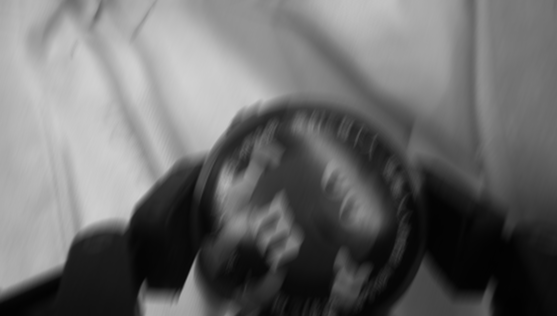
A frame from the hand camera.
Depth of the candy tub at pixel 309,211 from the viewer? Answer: Approximately 75 millimeters
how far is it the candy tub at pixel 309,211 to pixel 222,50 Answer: Approximately 123 millimeters
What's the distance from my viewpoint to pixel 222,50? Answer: Approximately 164 millimeters
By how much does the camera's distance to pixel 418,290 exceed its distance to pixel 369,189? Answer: Approximately 60 millimeters
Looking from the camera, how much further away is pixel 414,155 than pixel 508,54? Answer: Approximately 64 millimeters
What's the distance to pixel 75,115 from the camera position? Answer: Approximately 136 millimeters
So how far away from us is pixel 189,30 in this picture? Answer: Approximately 166 millimeters
